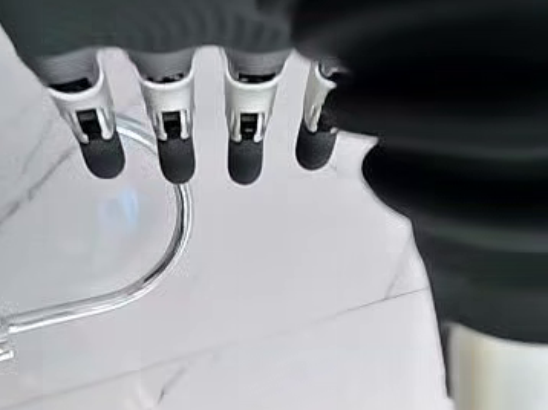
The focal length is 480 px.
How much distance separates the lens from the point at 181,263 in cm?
64.3

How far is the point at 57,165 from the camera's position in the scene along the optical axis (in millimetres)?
563

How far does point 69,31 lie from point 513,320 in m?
0.09

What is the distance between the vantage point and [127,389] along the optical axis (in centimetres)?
62.0

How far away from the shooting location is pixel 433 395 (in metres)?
0.89

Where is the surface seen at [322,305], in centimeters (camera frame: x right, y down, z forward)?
(7.7, 16.2, 75.5)

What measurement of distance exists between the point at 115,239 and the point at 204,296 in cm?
14.8

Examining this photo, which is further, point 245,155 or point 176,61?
point 245,155

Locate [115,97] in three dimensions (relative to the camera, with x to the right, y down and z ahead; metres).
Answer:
(-0.194, -0.130, 0.589)

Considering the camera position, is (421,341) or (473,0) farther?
(421,341)

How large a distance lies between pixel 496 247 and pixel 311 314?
2.309ft

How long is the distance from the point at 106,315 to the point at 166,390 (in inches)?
5.63

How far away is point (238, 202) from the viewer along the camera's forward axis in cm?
67.3

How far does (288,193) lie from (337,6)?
0.65m

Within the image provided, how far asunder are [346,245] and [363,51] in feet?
2.35

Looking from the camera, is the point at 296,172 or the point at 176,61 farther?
the point at 296,172

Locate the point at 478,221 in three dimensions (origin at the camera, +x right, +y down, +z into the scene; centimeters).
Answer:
(2.7, 0.2, 6.4)

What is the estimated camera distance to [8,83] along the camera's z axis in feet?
1.75

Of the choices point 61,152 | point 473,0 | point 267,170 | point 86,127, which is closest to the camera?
point 473,0

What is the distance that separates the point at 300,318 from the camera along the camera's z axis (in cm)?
73.9

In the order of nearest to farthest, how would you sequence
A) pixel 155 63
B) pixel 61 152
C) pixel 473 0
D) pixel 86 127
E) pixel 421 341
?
pixel 473 0, pixel 155 63, pixel 86 127, pixel 61 152, pixel 421 341

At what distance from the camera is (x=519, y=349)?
0.07 m

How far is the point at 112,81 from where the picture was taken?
23.05 inches
